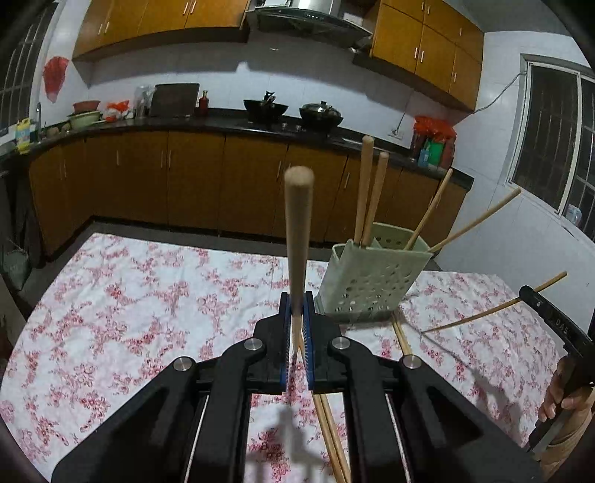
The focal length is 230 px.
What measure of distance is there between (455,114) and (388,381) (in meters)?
2.529

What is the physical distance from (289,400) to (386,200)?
5.096 feet

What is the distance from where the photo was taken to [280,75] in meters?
1.482

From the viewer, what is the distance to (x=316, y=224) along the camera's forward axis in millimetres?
1599

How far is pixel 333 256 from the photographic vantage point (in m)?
0.298

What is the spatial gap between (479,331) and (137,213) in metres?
1.909

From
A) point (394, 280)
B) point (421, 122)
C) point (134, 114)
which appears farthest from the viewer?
point (421, 122)

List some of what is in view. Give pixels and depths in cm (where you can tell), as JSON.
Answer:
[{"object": "long wooden chopstick", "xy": [298, 230]}, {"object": "pale green perforated utensil holder", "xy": [368, 282], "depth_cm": 28.7}]

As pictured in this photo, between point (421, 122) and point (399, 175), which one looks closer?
point (399, 175)

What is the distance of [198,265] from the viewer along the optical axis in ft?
1.213

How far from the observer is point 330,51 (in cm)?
139.2

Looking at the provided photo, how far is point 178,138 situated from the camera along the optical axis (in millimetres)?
1161

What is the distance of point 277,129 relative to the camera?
130.9 centimetres

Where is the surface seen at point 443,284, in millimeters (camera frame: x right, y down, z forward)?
(367, 107, 482)

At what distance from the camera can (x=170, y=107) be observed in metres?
1.426

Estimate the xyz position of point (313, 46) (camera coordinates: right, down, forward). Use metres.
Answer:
(0.134, -1.581, 1.366)

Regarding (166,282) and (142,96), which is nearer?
(166,282)

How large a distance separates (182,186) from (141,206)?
14.96 inches
